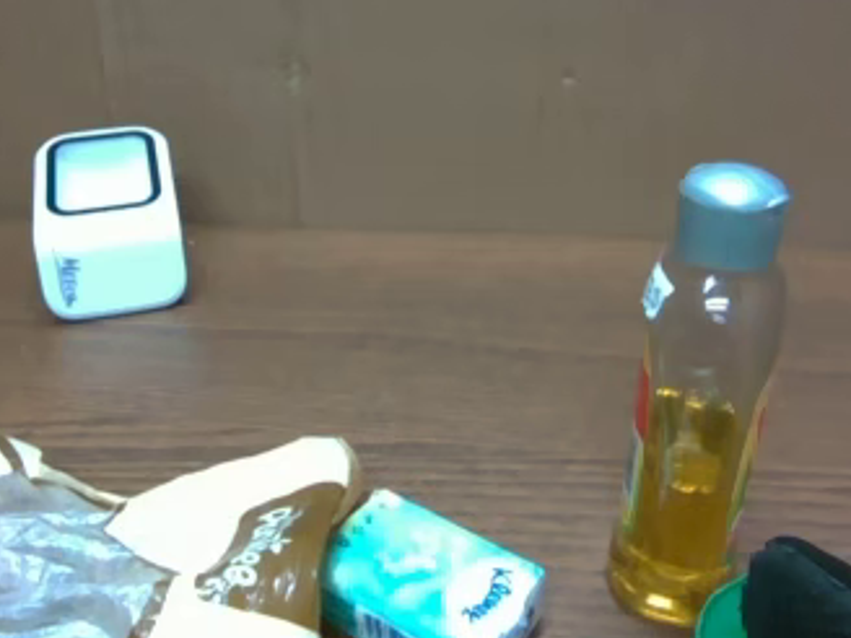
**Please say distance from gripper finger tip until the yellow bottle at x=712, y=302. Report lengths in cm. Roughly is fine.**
Roughly 20 centimetres.

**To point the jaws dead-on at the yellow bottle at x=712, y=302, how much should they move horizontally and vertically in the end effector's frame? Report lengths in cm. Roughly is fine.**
You'd move 11 centimetres right and 5 centimetres down.

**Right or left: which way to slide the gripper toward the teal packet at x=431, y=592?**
Going by the photo, right.

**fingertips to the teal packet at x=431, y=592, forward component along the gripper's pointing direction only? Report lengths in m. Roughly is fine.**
0.15 metres ahead.

